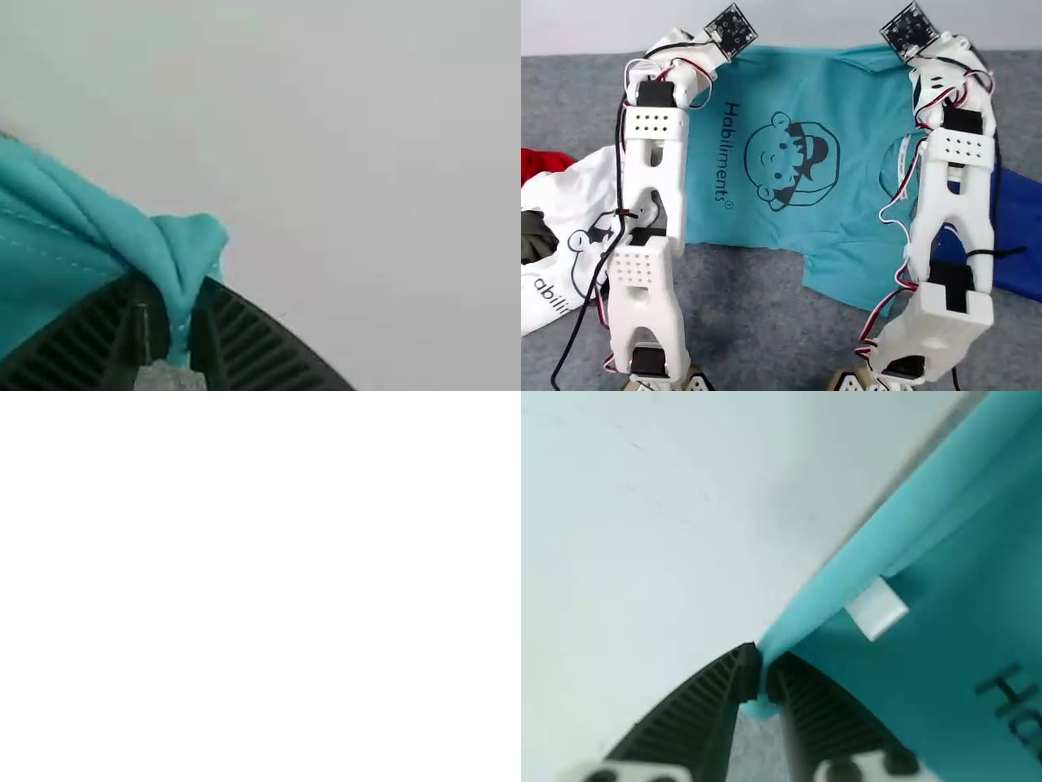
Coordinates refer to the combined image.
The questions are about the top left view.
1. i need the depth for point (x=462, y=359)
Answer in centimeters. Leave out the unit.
36.9
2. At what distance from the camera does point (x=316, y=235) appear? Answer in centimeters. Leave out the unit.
34.1
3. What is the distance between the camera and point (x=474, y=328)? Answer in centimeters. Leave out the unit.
35.7
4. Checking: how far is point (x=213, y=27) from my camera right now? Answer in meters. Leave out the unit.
0.290
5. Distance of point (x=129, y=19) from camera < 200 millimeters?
no
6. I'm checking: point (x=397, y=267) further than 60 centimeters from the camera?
no
